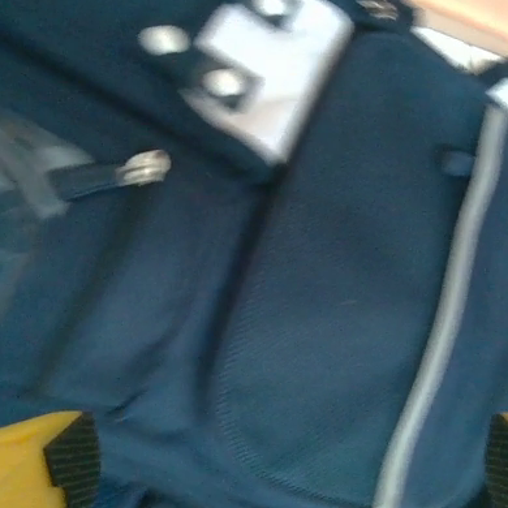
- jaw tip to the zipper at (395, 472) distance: 6.6 in
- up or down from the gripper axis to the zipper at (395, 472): down
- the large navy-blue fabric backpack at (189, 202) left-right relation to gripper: left
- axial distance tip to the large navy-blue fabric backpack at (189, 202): 5.5 in
